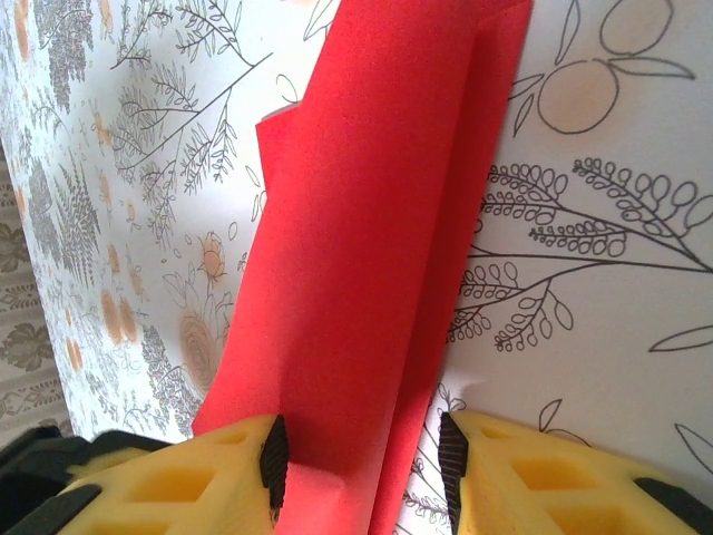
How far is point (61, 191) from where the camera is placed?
339 mm

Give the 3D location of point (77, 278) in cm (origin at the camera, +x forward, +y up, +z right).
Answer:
(36.2, -0.9, -23.7)

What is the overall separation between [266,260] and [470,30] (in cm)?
6.2

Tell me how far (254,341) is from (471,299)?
5.3 centimetres

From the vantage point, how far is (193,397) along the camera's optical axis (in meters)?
0.212

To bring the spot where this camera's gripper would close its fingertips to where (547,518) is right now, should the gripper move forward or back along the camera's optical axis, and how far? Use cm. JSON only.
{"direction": "back", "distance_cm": 3.8}

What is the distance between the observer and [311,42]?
0.343 feet

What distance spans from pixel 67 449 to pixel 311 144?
134mm

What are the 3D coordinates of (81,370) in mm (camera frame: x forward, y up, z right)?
(438, -105, -283)

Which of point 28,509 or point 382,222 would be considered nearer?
point 382,222

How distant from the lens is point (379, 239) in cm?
8.7

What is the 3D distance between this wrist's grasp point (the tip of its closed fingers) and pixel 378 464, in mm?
14

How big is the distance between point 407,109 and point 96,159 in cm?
24.2

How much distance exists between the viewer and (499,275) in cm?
8.0

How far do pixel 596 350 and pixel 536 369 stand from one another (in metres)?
0.012

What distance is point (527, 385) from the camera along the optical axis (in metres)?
0.080

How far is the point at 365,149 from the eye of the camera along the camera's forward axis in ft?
0.276

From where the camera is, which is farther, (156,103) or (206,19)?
(156,103)

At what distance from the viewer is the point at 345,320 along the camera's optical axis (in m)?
0.093

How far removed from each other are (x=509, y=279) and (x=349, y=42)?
0.054 m

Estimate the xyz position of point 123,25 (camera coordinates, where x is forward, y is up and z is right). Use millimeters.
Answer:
(187, 105, -103)

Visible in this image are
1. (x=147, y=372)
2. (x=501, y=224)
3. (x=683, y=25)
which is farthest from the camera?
(x=147, y=372)

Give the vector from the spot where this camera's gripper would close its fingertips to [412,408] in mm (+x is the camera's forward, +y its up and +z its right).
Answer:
(5, 4, 11)

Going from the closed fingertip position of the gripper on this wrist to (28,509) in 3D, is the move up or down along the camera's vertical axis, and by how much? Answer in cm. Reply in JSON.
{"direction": "down", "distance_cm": 4.0}

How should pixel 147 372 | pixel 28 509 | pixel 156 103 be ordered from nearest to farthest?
pixel 28 509
pixel 156 103
pixel 147 372

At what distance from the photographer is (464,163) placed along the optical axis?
0.260 ft

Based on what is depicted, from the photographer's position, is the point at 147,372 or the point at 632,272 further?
the point at 147,372
